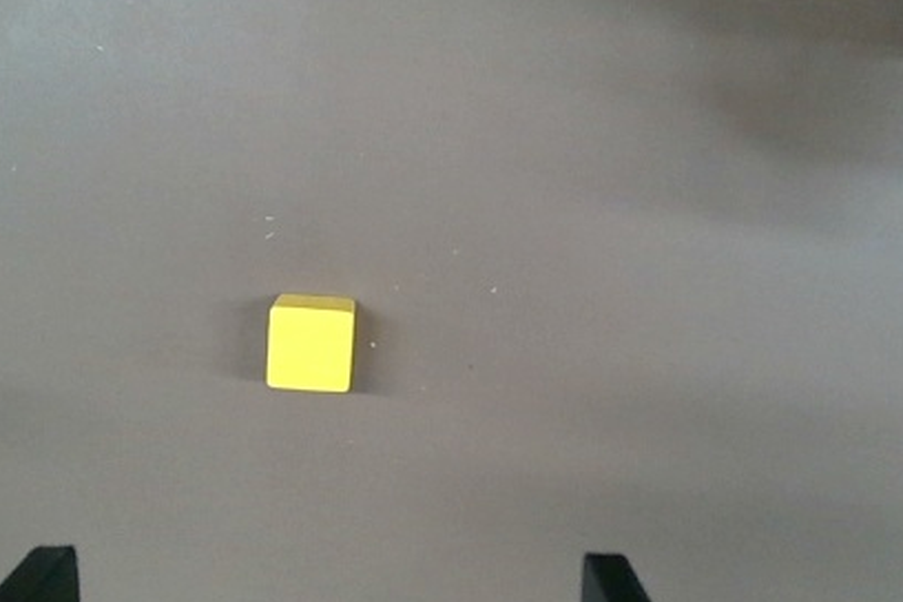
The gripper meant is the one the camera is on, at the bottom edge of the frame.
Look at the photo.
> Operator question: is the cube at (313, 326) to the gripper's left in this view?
Yes.
